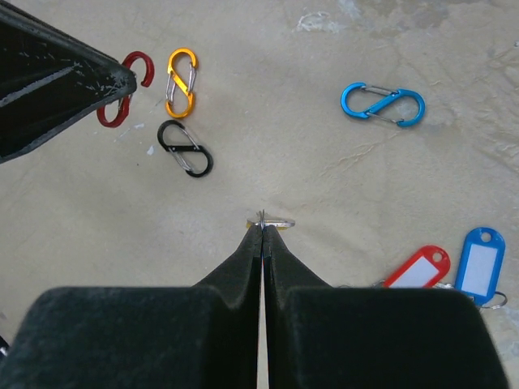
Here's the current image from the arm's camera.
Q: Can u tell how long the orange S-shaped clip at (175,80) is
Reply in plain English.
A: 52 millimetres or so.
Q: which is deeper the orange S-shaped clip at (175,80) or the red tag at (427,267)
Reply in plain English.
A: That would be the orange S-shaped clip.
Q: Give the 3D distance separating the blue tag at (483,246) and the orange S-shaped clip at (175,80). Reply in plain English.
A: It comes to 237 millimetres.
